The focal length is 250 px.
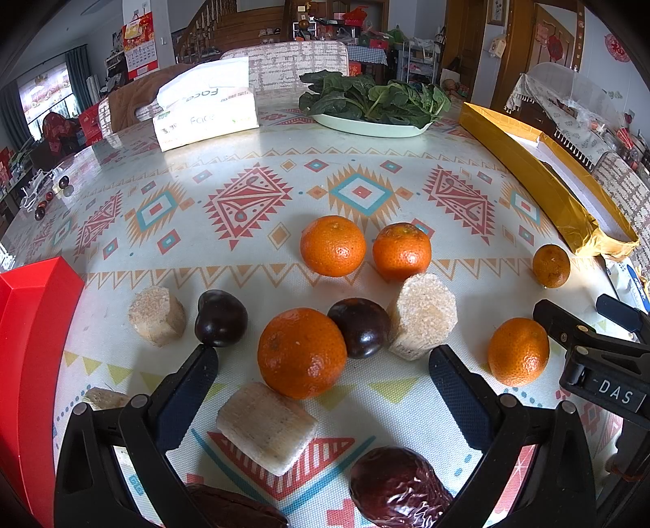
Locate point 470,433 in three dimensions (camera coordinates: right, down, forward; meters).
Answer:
(0.051, 0.056, 0.063)

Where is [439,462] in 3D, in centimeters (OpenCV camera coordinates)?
(5.2, 8.5, 8.0)

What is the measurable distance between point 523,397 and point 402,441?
0.248ft

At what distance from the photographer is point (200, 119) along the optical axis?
23.7cm

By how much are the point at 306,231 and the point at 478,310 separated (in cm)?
10.9

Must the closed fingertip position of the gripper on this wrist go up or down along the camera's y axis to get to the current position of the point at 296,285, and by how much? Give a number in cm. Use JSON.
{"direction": "up", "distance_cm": 2.8}

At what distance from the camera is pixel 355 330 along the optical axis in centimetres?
9.8

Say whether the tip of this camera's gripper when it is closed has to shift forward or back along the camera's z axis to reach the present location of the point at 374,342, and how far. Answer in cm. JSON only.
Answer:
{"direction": "back", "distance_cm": 3.2}

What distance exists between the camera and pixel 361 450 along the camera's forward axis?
8.7 cm

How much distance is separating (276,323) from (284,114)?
33.9 centimetres

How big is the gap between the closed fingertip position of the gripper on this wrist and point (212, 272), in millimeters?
78

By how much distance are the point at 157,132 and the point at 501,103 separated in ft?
9.143

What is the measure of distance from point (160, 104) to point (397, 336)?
0.376 m

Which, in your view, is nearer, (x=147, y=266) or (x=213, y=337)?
(x=213, y=337)

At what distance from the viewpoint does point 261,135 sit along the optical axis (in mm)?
262

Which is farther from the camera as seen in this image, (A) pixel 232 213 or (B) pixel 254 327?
(A) pixel 232 213

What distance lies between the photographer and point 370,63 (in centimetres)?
189.5

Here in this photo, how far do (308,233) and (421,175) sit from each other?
147 mm

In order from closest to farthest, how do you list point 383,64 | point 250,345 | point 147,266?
point 250,345, point 147,266, point 383,64

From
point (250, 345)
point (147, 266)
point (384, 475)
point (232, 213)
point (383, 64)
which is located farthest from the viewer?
point (383, 64)

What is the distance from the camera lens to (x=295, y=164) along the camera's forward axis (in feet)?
0.706

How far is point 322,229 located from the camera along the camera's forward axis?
4.88 inches

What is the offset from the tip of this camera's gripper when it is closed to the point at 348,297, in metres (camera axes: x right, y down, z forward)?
(0.013, -0.022, 0.002)

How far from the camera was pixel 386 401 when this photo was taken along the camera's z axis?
100 millimetres

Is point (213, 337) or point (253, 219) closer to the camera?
point (213, 337)

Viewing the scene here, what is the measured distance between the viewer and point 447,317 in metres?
0.101

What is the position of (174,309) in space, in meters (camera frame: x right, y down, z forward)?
(-0.078, 0.018, 0.112)
